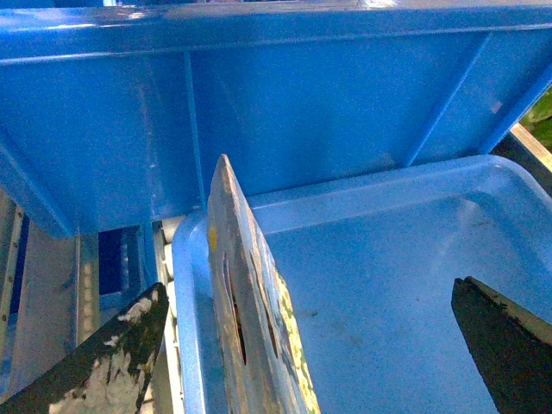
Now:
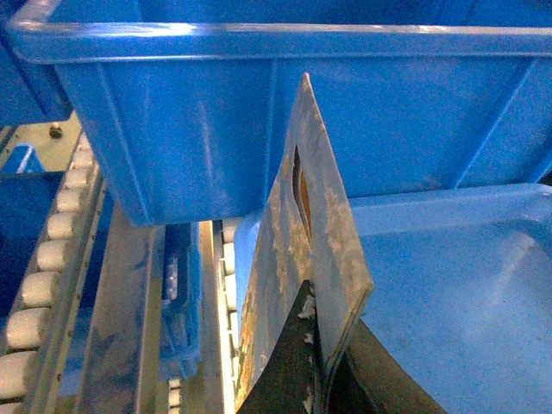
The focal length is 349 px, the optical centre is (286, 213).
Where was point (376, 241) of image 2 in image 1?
[328, 230]
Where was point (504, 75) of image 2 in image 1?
[458, 51]
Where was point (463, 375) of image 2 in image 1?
[414, 368]
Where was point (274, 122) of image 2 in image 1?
[198, 121]
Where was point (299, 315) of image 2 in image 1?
on the gripper
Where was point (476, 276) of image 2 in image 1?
[428, 260]
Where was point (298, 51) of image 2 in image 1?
[214, 41]
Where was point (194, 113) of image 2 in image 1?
[95, 119]
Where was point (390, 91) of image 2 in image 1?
[331, 77]
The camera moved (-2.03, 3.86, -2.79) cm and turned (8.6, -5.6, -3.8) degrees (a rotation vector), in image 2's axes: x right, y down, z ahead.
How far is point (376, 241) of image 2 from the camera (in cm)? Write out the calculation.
In image 1: (328, 230)
Lens distortion: small
With the camera's turn undone = (328, 230) rotated by (-8.6, 5.6, 3.8) degrees = (361, 288)
Shift in y = 288 − 241 = 47 px
Pixels from centre = 288 − 213 = 75 px
Depth = (focal length × move down − pixels from centre × move ahead) / shift = (349 × 3.86 − 75 × (-2.79)) / 47 = (1347.14 − (-209.25)) / 47 = 1556.39 / 47 = 33.1 cm
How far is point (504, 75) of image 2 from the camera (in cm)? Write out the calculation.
In image 1: (458, 51)
Lens distortion: small
With the camera's turn undone = (458, 51) rotated by (-8.6, 5.6, 3.8) degrees = (501, 117)
Shift in y = 117 − 75 = 42 px
Pixels from centre = 117 − 213 = -96 px
Depth = (focal length × move down − pixels from centre × move ahead) / shift = (349 × 3.86 − (-96) × (-2.79)) / 42 = (1347.14 − 267.84) / 42 = 1079.3 / 42 = 25.7 cm
